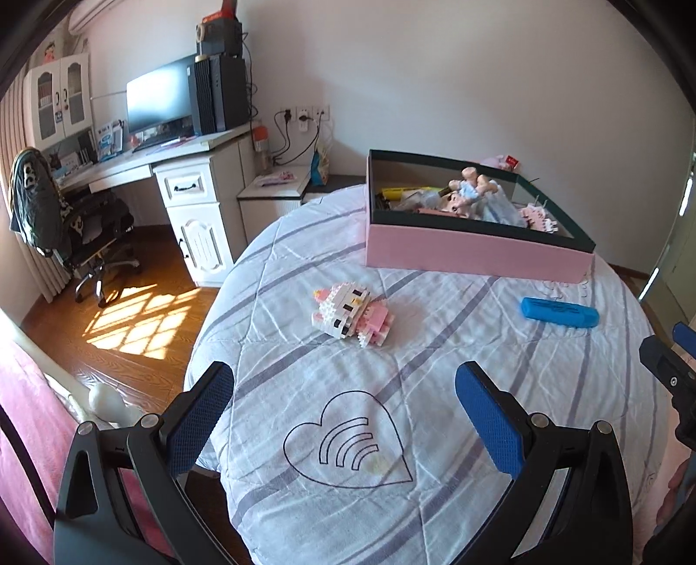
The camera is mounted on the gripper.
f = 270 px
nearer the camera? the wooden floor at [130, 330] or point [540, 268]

Point [540, 268] is closer to the camera.

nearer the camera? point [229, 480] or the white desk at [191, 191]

Point [229, 480] is closer to the camera.

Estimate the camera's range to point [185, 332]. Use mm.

I'd estimate 1050mm.

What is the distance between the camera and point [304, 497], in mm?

105mm, roughly.

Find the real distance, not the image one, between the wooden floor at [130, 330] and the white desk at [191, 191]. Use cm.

I'd say 76.4cm.

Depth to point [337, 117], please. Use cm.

It's 116.8cm away.

